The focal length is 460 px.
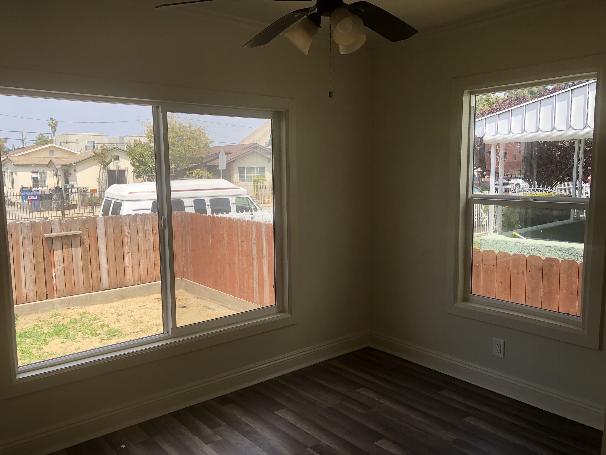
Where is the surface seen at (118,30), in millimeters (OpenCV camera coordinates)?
(-1081, -1153, 2717)

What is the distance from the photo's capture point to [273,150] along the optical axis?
11.7 feet

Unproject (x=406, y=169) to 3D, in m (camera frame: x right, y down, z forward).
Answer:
(0.85, -0.47, 3.79)

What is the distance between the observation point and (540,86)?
3035 mm

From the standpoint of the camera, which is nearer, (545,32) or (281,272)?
(545,32)

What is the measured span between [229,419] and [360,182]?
216 centimetres

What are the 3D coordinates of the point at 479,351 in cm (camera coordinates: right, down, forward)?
(130, 91, 341)

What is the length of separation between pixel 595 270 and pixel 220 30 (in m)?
2.82

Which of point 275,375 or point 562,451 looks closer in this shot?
point 562,451

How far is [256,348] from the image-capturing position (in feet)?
11.5

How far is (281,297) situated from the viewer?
3.68m

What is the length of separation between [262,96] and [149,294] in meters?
1.59

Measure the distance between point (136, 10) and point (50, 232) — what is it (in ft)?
4.64

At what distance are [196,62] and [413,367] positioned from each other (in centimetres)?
281

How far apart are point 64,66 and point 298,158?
1.68 meters

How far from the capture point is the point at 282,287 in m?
3.67

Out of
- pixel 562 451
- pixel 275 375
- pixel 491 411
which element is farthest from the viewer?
pixel 275 375

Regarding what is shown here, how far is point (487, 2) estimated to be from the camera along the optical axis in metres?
2.90

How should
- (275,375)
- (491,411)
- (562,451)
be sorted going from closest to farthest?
1. (562,451)
2. (491,411)
3. (275,375)

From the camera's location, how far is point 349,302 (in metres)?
4.08

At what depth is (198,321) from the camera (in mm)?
3264

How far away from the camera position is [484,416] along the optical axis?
117 inches
